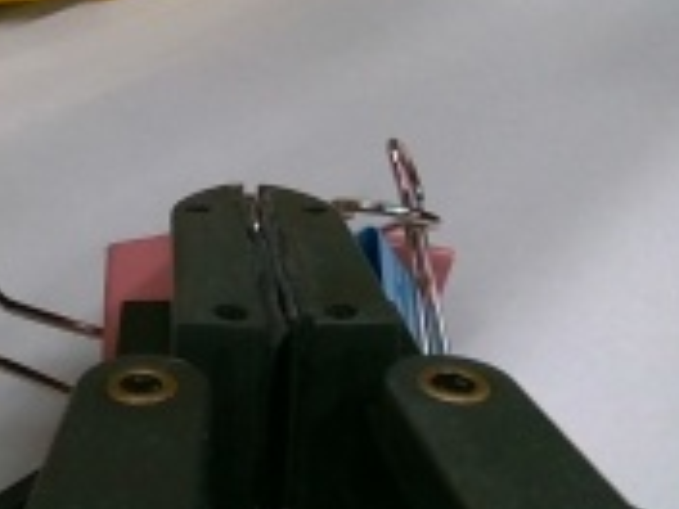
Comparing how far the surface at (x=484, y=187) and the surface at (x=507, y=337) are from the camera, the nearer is the surface at (x=507, y=337).
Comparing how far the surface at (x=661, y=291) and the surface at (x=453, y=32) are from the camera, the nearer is the surface at (x=661, y=291).
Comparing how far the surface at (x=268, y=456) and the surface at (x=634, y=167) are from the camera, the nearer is the surface at (x=268, y=456).
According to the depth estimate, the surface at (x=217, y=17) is 23.9 cm from the camera.
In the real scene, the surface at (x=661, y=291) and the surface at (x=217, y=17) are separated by 13.6 cm, point to point.
